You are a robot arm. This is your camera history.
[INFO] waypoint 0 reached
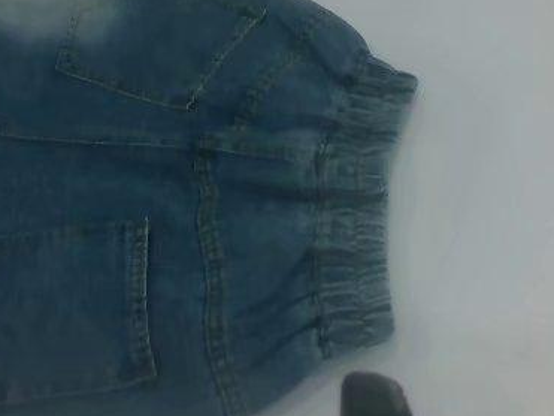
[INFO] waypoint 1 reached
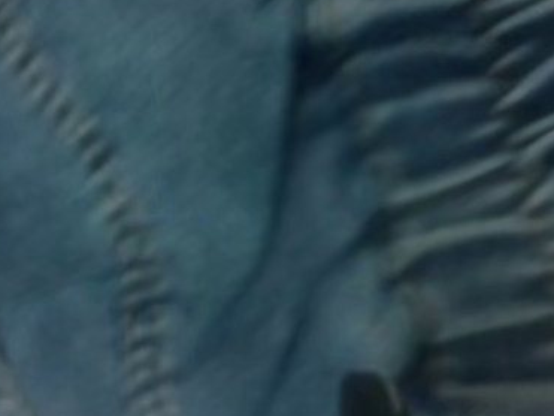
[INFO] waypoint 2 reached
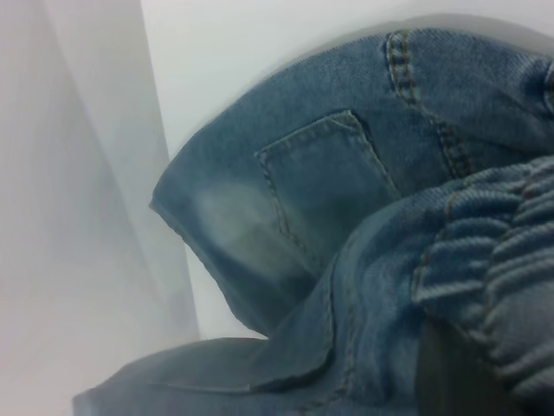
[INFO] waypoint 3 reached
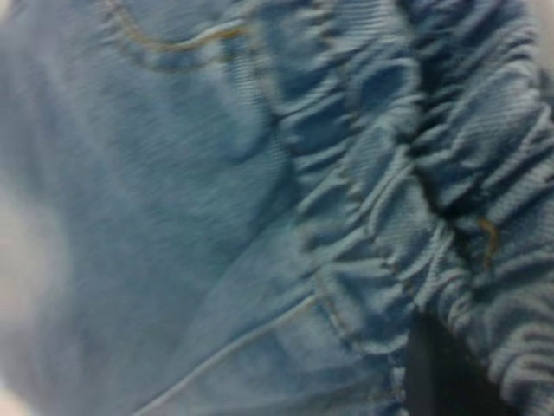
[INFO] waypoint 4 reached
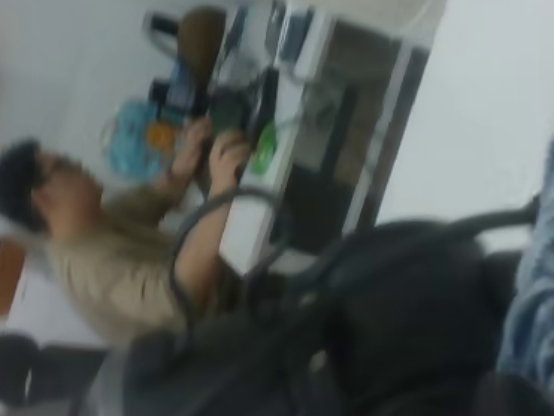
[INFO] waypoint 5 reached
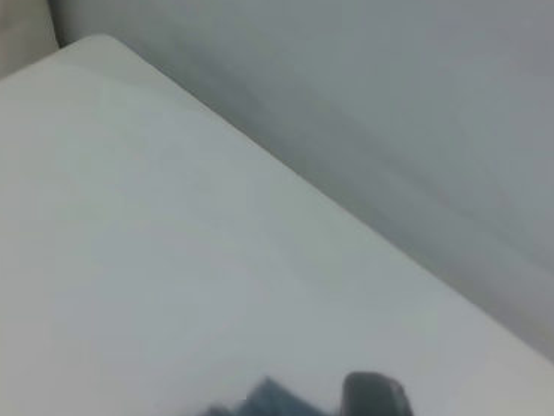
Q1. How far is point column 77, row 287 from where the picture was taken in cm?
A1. 82.2 cm.

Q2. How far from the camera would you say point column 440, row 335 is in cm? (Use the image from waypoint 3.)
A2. 11.2 cm.

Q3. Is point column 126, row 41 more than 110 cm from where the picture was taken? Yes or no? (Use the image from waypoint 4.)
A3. yes

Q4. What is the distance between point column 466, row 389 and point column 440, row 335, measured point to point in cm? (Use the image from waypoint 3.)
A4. About 2.1 cm.

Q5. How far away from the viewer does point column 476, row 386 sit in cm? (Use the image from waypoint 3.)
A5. Approximately 9.3 cm.

